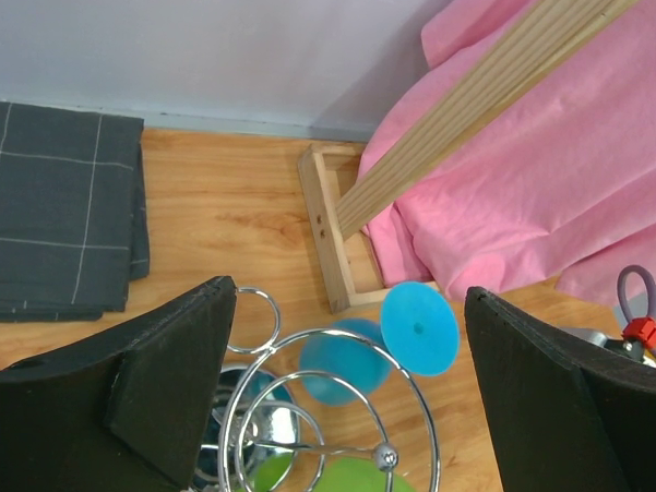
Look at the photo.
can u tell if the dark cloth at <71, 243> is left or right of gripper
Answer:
Left
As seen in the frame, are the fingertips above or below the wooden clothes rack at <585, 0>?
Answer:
Below
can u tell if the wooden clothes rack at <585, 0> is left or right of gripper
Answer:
Right
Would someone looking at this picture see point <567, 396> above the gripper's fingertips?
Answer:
No
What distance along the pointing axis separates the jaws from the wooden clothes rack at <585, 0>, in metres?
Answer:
0.224 metres
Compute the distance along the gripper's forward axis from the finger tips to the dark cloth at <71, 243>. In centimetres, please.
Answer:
18.8 centimetres
